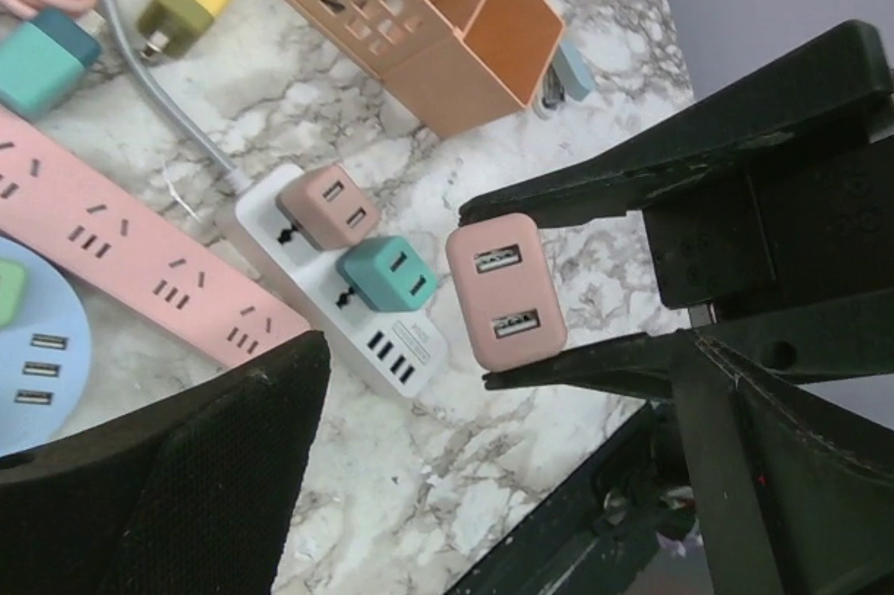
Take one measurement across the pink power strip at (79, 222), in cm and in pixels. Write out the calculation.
Actual size ≈ 4.4 cm
Endpoints: (52, 261), (109, 180)
Size in pixels = √((109 - 52)² + (261 - 180)²) = 99 px
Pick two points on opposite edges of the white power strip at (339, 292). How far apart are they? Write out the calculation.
Actual size ≈ 15.5 cm
Endpoints: (251, 189), (421, 387)
Size in pixels = √((421 - 251)² + (387 - 189)²) = 261 px
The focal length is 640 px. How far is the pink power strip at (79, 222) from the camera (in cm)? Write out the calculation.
Distance = focal length × actual size / size in pixels = 640 × 4.4 / 99 = 28.4 cm
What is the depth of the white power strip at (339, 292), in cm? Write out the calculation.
Distance = focal length × actual size / size in pixels = 640 × 15.5 / 261 = 38.0 cm
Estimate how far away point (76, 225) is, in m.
0.28
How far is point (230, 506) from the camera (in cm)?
9.7
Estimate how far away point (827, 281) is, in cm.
18.1
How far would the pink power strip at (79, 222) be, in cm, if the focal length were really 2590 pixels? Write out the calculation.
Distance = focal length × actual size / size in pixels = 2590 × 4.4 / 99 = 115.1 cm
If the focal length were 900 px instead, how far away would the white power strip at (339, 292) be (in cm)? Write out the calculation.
Distance = focal length × actual size / size in pixels = 900 × 15.5 / 261 = 53.4 cm
